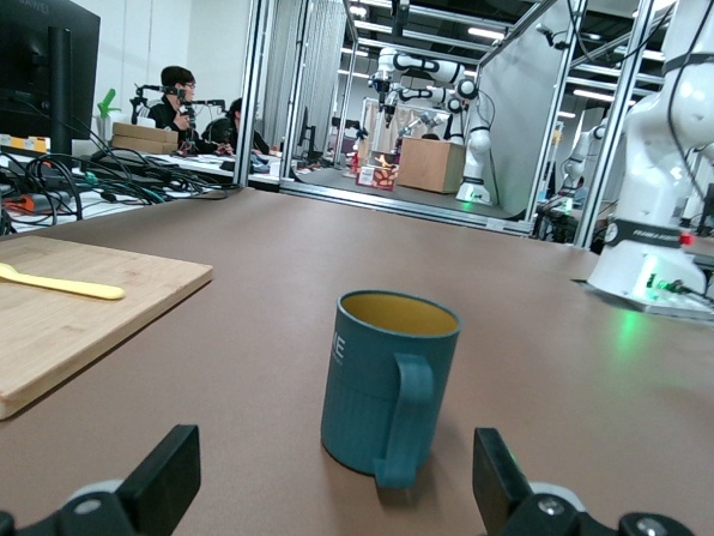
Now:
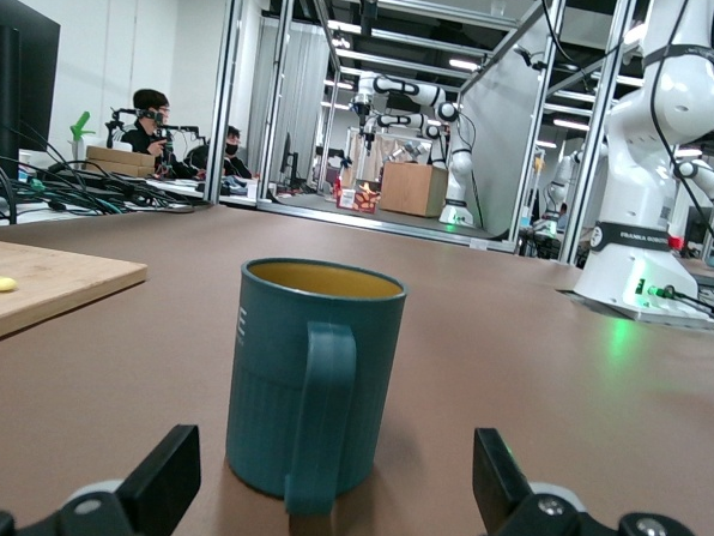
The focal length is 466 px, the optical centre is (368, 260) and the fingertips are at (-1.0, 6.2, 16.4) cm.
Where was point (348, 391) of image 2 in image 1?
[428, 406]
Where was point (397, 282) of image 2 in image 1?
[451, 313]
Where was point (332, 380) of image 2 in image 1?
[417, 399]
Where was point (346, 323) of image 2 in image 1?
[422, 353]
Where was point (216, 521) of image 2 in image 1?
[326, 492]
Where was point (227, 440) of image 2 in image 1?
[321, 430]
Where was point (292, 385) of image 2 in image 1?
[381, 397]
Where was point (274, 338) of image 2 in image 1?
[368, 363]
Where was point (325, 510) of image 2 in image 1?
[408, 485]
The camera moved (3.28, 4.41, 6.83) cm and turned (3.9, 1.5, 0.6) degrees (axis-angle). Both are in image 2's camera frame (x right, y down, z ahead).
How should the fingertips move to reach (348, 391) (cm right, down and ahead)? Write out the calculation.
Same point in image 1: (428, 406)
Lens distortion: small
Corrected for the turn = (428, 406) rotated by (-3.9, -1.5, -0.6) degrees = (419, 441)
Parallax in x = 419 - 348 = 71 px
Pixels from centre = 419 - 368 = 51 px
Depth = (focal length * move right - pixels from centre * move ahead) / parallax = (466 * 3.28 - 51 * 6.83) / 71 = (1528.48 - 348.33) / 71 = 1180.15 / 71 = 16.6 cm
Right of the camera = (x - centre x) * depth / focal length = (348 - 368) * 16.6 / 466 = -0.7 cm
Down from the camera = (y - centre y) * depth / focal length = (391 - 260) * 16.6 / 466 = 4.7 cm
From the fingertips = (right, down, depth) - fingertips = (-0.7, 4.7, 16.6) - (-1.0, 6.2, 16.4) = (0.3, -1.5, 0.2) cm
Between the fingers? maybe
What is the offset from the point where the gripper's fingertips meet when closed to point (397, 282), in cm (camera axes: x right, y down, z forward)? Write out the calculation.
Same point in image 1: (451, 313)
Lens distortion: small
Corrected for the turn = (451, 313) rotated by (-3.9, -1.5, -0.6) degrees = (440, 344)
Parallax in y = 344 - 282 = 62 px
Pixels from centre = 344 - 260 = 84 px
Depth = (focal length * move down - pixels from centre * move ahead) / parallax = (466 * 4.41 - 84 * 6.83) / 62 = (2055.06 - 573.72) / 62 = 1481.34 / 62 = 23.9 cm
Right of the camera = (x - centre x) * depth / focal length = (397 - 368) * 23.9 / 466 = 1.5 cm
Down from the camera = (y - centre y) * depth / focal length = (282 - 260) * 23.9 / 466 = 1.1 cm
From the fingertips = (right, down, depth) - fingertips = (1.5, 1.1, 23.9) - (-1.0, 6.2, 16.4) = (2.5, -5.1, 7.5) cm
Between the fingers? no
